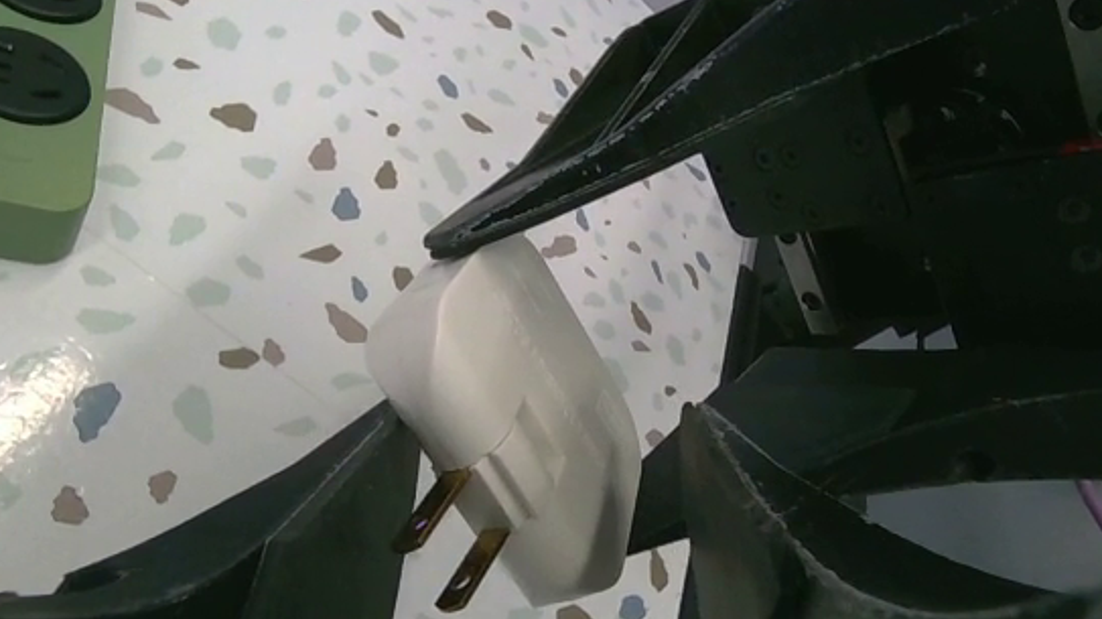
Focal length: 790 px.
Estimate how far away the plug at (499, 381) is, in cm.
14.2
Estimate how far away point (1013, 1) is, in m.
0.120
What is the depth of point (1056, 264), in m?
0.151
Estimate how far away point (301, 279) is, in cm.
30.6
